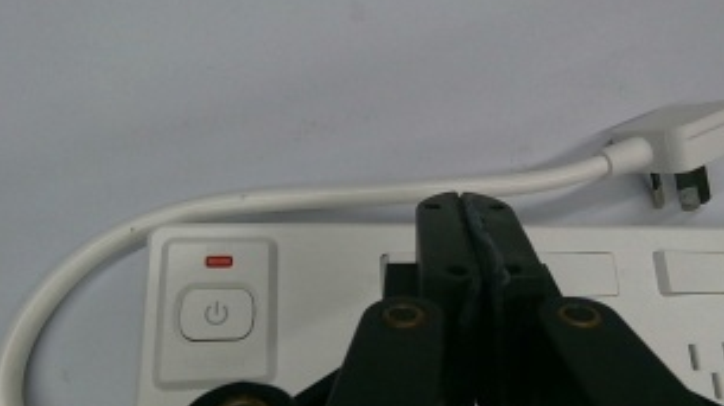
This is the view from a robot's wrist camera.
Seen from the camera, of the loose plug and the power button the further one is the loose plug.
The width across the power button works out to 2 centimeters.
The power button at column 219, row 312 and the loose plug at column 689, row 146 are 15 centimeters apart.
